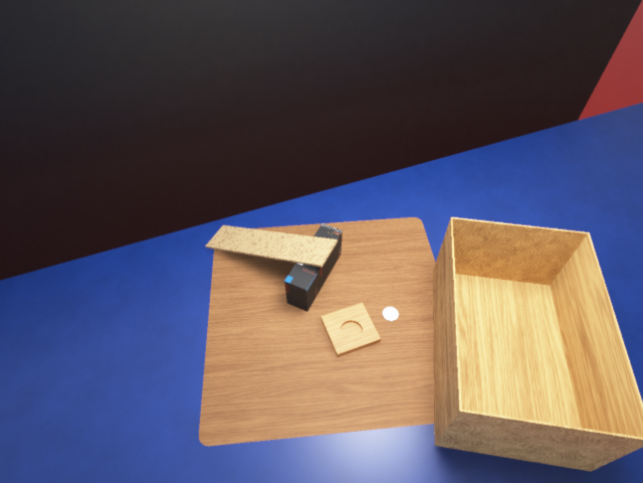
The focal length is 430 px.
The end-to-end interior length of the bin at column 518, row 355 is 25.4 cm.
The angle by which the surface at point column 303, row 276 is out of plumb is 90 degrees.
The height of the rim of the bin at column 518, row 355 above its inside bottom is 12.1 cm.
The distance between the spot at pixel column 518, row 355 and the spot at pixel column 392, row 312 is 17.7 cm.
